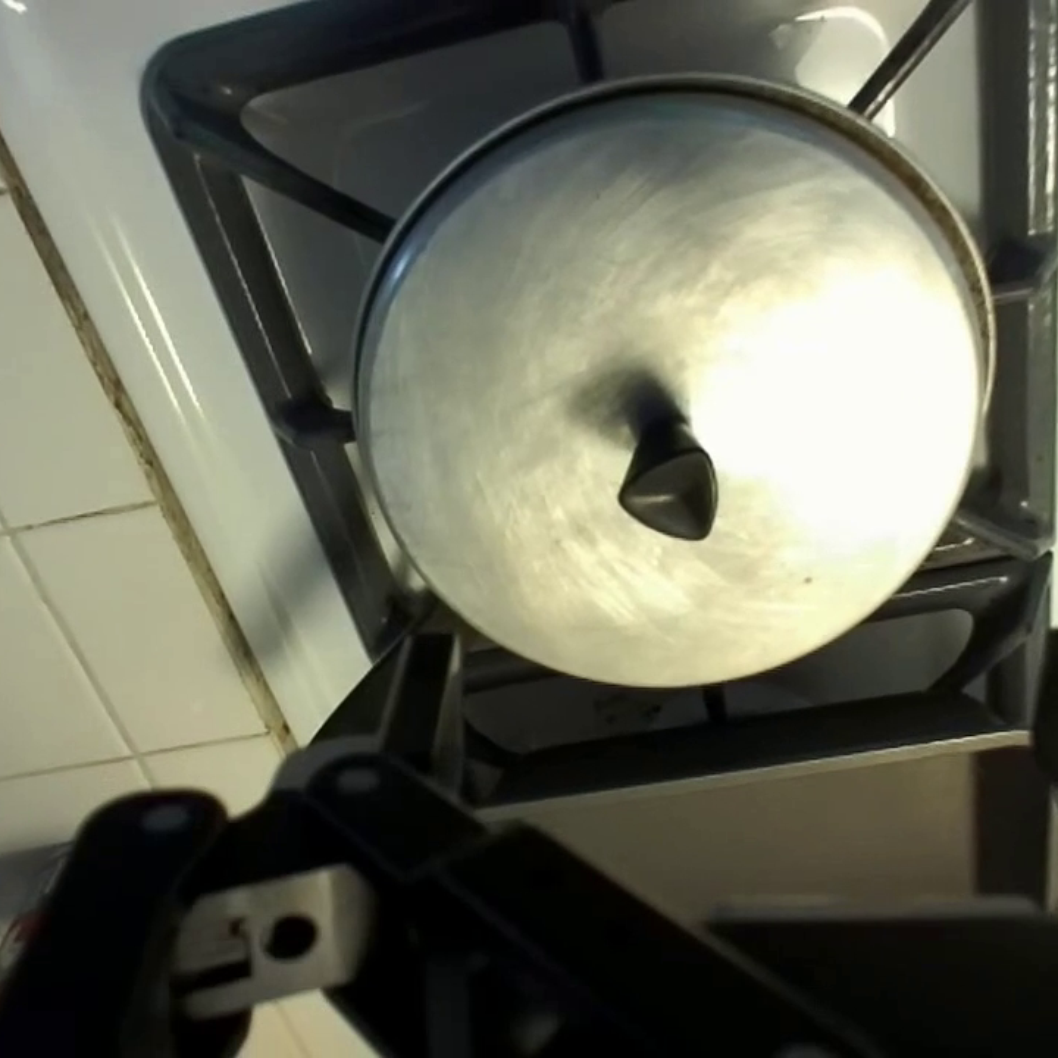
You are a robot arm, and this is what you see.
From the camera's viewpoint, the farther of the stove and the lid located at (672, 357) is the stove.
